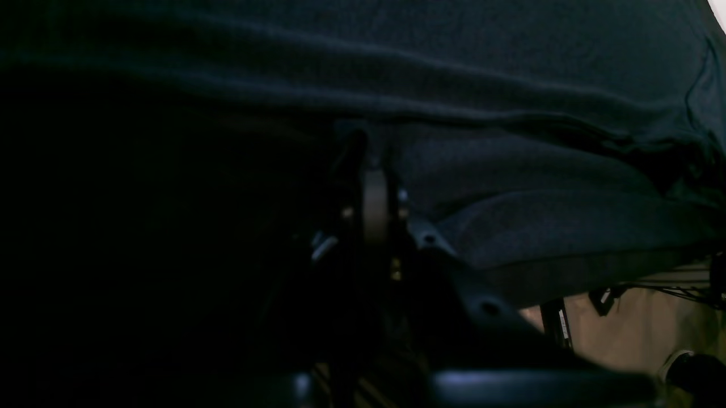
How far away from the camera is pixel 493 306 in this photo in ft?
0.206

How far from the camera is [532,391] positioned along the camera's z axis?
0.043 m

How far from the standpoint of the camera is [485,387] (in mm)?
43
